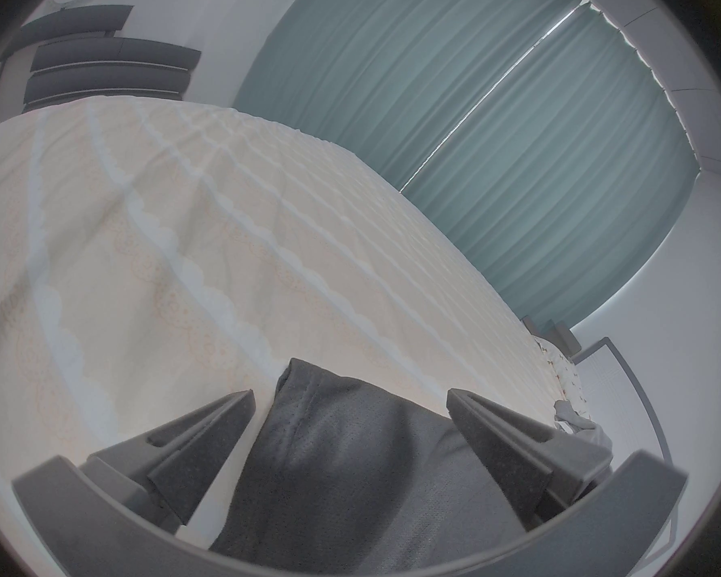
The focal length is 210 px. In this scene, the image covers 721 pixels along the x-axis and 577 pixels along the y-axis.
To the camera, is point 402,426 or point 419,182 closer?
point 402,426

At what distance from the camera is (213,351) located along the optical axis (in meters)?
0.088

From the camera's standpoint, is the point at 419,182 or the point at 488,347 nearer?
the point at 488,347

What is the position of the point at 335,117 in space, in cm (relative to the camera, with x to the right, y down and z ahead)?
(-15.7, -117.0, 119.5)

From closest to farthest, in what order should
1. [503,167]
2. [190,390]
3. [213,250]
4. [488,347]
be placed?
[190,390] < [213,250] < [488,347] < [503,167]

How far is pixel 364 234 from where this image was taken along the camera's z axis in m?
0.310

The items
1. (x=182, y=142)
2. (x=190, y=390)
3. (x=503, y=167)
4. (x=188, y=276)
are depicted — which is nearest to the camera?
(x=190, y=390)

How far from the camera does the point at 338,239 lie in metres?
0.249

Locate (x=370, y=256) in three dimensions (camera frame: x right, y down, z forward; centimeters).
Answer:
(1.3, -4.2, 27.4)

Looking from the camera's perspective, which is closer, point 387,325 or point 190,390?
point 190,390

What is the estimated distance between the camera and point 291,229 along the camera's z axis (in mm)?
198

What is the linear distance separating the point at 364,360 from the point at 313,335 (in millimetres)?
43

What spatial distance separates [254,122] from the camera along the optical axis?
1.262 feet

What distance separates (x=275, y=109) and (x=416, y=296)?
186.7cm

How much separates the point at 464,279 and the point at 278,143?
0.607 metres

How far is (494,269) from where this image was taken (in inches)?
52.55

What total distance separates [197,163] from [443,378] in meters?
0.345

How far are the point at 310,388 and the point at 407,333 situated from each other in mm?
134

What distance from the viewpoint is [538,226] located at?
1.113m

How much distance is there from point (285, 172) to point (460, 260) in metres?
0.770

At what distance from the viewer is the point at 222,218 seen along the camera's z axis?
14.7 cm

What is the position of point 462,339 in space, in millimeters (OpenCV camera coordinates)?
(156, 77, 298)

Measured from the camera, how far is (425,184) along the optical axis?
1.239 meters
